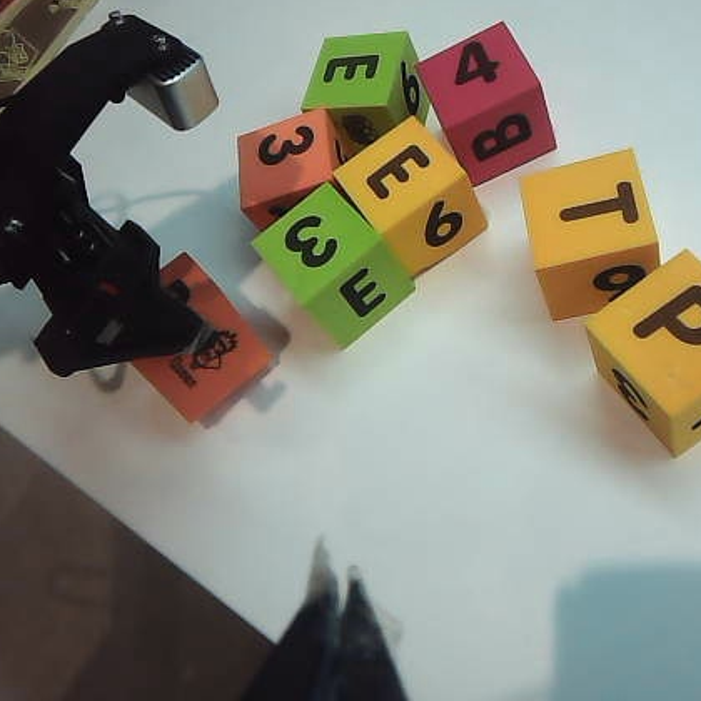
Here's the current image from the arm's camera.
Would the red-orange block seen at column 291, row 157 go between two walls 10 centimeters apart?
yes
